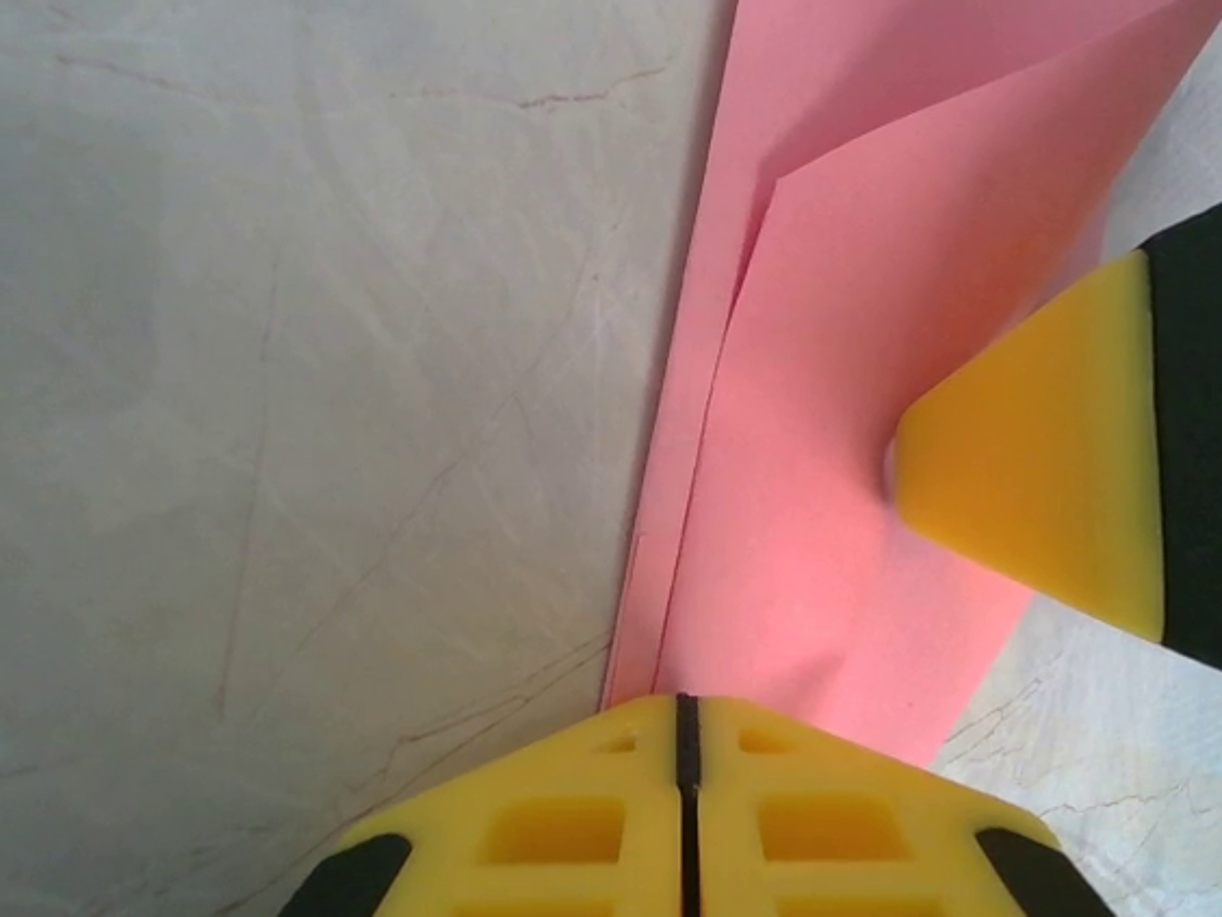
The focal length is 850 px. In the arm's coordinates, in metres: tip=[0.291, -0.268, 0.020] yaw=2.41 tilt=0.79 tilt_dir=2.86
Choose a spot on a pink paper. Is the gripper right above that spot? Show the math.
Pink paper: pixel (950, 68)
Going straight down, the gripper lands at: (667, 729)
Error right in the image ≈ 0.047 m
Error up in the image ≈ 0.077 m
Image right, in the arm's axes = (cos(yaw), sin(yaw)) = (cos(2.41), sin(2.41)) = (-0.744, 0.668)
Image up, in the arm's axes = (-sin(yaw), cos(yaw)) = (-0.668, -0.744)
Move = error right × image right + error up × image up = 0.047 × (-0.744, 0.668) + 0.077 × (-0.668, -0.744) = (-0.086, -0.026) m
Goal = tip + move = (0.291, -0.268) + (-0.086, -0.026) = (0.205, -0.294) m
Length of the move = √((-0.086)² + (-0.026)²) = 0.090 m
Lined up (within 0.02 m)? 0.090 ≥ 0.02, so no
